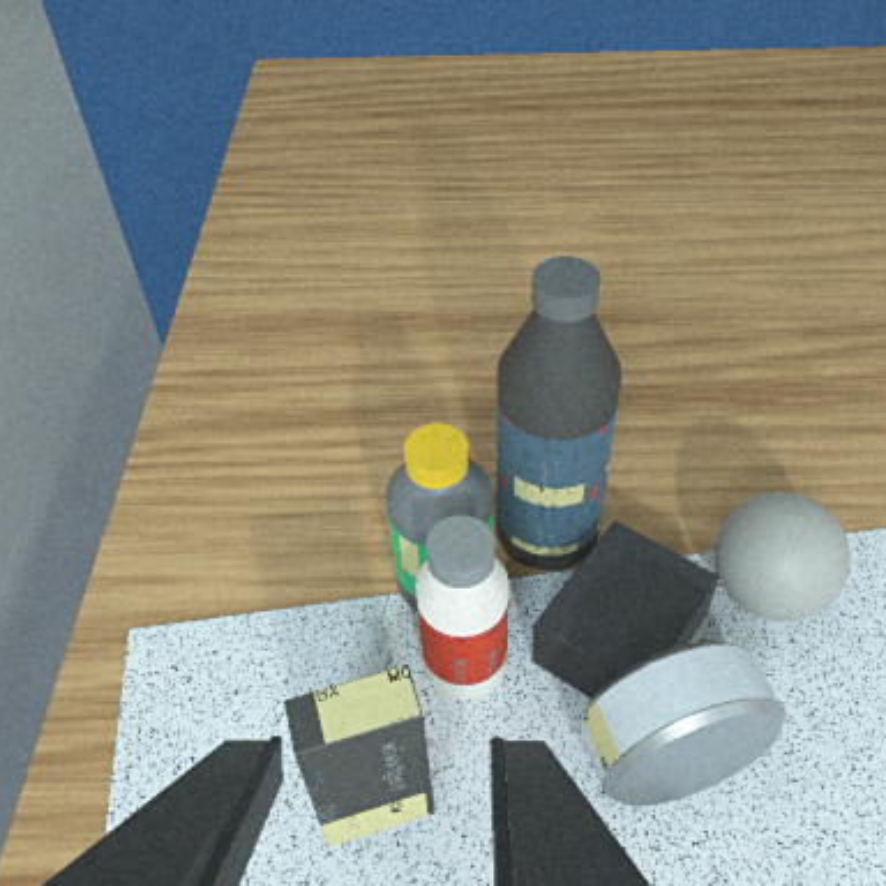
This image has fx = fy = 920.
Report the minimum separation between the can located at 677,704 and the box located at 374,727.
68 millimetres.

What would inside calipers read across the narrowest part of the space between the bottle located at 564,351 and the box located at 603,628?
11 millimetres.

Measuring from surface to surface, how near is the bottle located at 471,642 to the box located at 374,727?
38 millimetres.

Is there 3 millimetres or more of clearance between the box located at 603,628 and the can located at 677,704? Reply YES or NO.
YES.

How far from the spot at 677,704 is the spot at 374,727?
121 millimetres.

